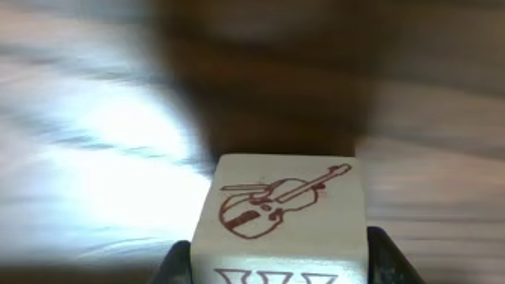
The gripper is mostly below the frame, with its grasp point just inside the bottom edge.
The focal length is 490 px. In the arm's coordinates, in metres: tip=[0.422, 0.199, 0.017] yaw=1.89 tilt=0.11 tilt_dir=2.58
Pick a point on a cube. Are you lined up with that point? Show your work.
Cube: at (278, 248)
Spot straight below the gripper: (265, 280)
Offset right in the picture ≈ 0.002 m
Offset up in the picture ≈ 0.011 m
Picture right, in the arm's axes = (cos(yaw), sin(yaw)) = (cos(1.89), sin(1.89)) = (-0.314, 0.949)
Picture up, in the arm's axes = (-sin(yaw), cos(yaw)) = (-0.949, -0.314)
Move = offset right × picture right + offset up × picture up = 0.002 × (-0.314, 0.949) + 0.011 × (-0.949, -0.314) = (-0.011, -0.002) m
Target = tip + move = (0.422, 0.199) + (-0.011, -0.002) = (0.411, 0.197) m
Length of the move = √((-0.011)² + (-0.002)²) = 0.011 m
Lined up (within 0.02 m)? 0.011 < 0.02, so yes
